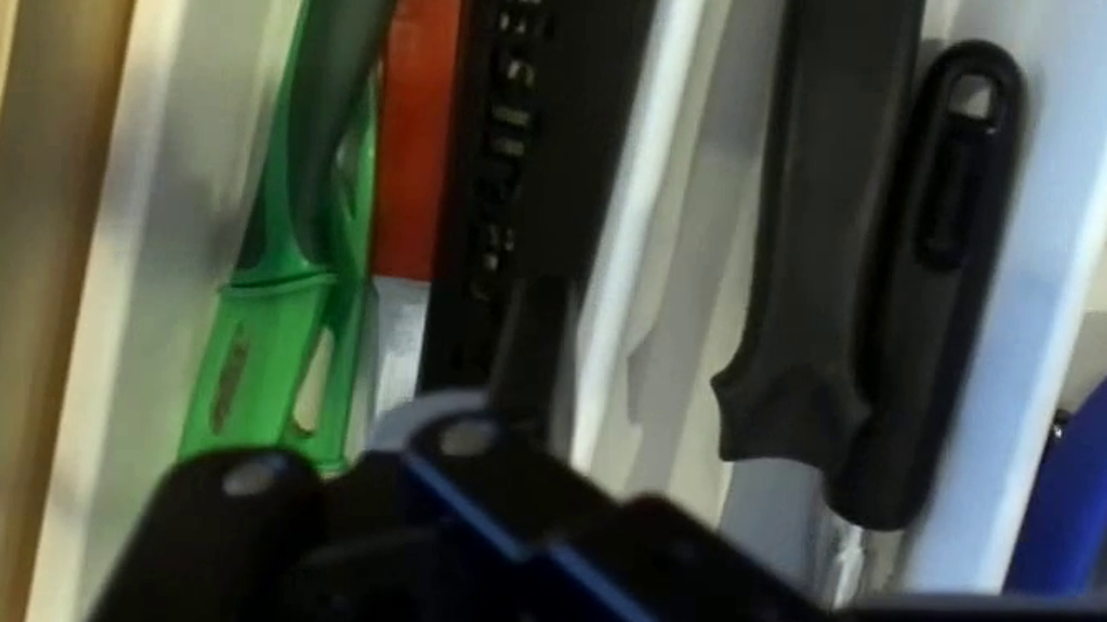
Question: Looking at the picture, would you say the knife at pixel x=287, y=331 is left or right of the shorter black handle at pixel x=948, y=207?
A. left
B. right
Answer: A

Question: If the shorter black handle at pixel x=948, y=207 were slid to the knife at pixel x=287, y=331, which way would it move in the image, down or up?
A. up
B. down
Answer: B

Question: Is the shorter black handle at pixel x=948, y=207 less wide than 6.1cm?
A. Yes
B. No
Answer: A

